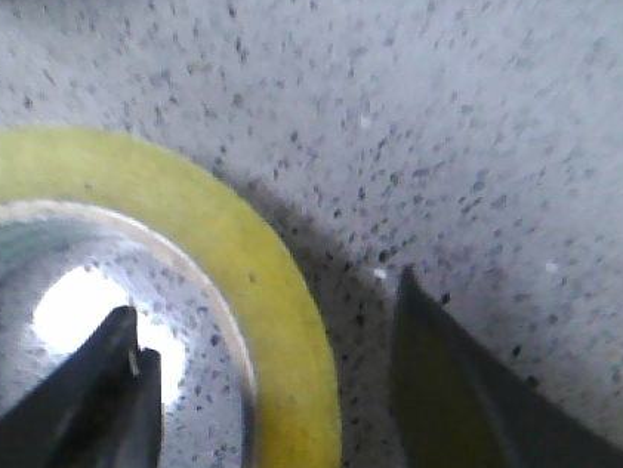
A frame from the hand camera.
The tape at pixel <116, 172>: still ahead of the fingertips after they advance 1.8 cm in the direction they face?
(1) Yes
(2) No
1
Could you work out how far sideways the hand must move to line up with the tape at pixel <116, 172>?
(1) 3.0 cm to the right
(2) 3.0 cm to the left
2
